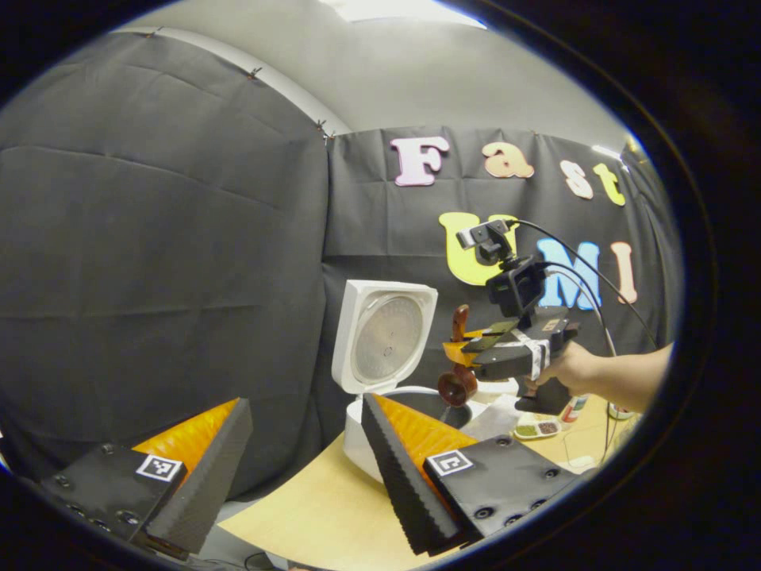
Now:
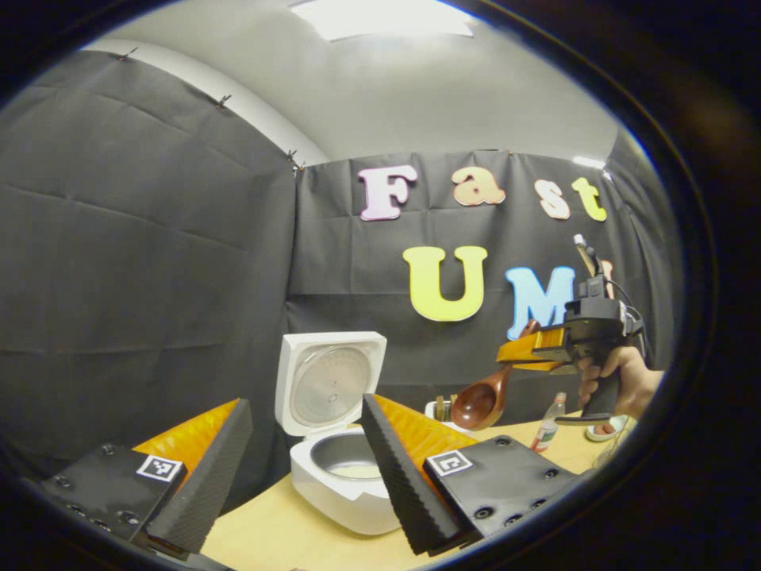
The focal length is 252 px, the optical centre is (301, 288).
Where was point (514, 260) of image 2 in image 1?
[544, 231]
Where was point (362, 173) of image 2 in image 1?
[394, 142]
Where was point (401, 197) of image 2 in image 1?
[435, 165]
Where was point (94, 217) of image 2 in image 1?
[133, 173]
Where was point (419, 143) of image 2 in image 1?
[446, 119]
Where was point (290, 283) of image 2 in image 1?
[325, 245]
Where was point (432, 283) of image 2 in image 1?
[468, 248]
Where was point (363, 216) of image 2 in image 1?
[398, 181]
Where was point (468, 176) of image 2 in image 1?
[498, 150]
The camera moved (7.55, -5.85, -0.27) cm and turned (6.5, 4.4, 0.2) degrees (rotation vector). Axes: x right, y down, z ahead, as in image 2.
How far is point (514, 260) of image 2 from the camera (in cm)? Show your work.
Same point in image 1: (544, 231)
Lens distortion: too large to triangulate
Estimated depth ≈ 73.5 cm
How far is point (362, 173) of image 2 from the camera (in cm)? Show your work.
Same point in image 1: (394, 142)
Lens distortion: too large to triangulate
Estimated depth ≈ 113.2 cm
